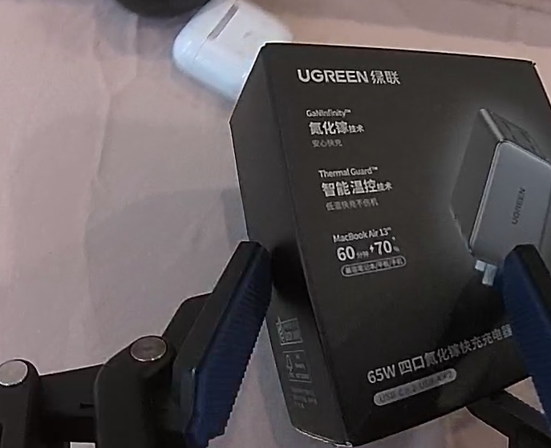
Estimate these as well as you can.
Need to know if the spot at pixel column 44, row 35 is further from the camera than the black charger box seen at column 418, row 227. yes
If I'm looking through this camera, how far away is the spot at pixel column 318, row 316? (in centimetres) Leave out the unit. 10.2
How far from the camera would you say the spot at pixel column 132, row 175 is? (in centimetres) Leave out the unit. 17.3
What distance is the spot at pixel column 141, row 19 from the camera at? (in centimetres) Leave out the unit. 18.9
